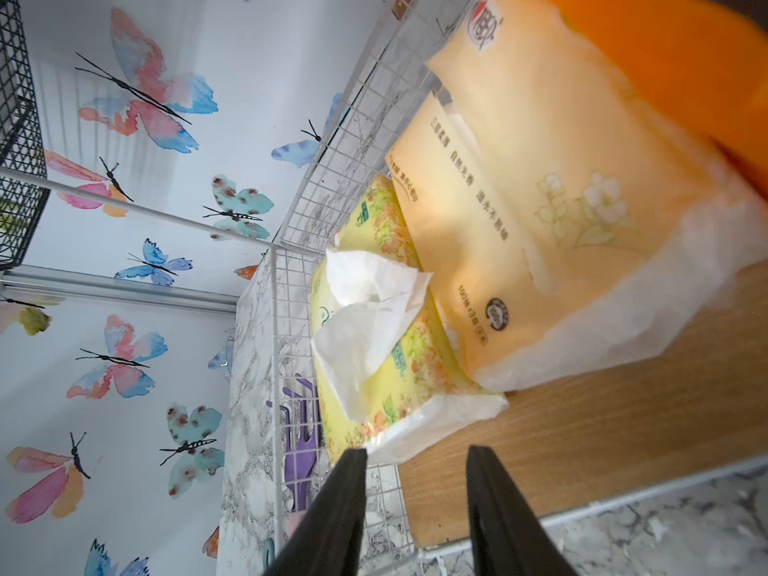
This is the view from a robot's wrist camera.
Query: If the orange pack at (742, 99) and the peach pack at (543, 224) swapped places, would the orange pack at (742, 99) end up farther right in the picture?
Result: no
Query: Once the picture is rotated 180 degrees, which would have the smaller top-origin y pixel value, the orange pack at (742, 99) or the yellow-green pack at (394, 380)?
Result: the yellow-green pack
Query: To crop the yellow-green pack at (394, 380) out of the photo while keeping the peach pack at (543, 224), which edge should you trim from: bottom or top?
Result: bottom
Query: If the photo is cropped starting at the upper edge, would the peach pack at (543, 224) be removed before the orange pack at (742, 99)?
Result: no
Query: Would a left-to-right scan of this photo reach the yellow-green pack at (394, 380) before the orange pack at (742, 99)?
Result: yes
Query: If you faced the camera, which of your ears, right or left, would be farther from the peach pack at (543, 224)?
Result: right
